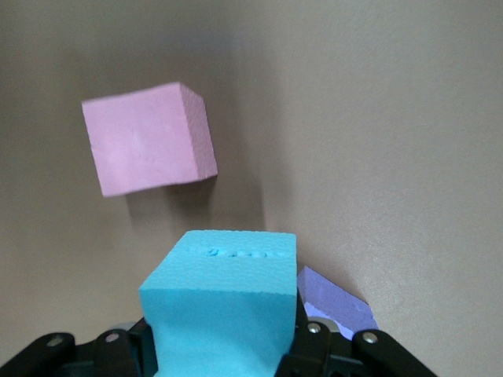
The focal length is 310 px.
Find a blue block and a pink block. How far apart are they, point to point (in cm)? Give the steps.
Blue block: pixel (218, 298), depth ≈ 10.8 cm
Pink block: pixel (151, 140), depth ≈ 18.2 cm
Offset across the image ≈ 8.4 cm
Depth offset = 18.2 - 10.8 = 7.4 cm
Distance = sqrt(offset across the image^2 + depth offset^2) = sqrt(8.4^2 + 7.4^2) = 11.2 cm
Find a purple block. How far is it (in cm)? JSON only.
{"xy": [325, 300], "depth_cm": 21.1}
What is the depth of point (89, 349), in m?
0.105
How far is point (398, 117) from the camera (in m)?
0.218
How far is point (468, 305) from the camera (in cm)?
22.7
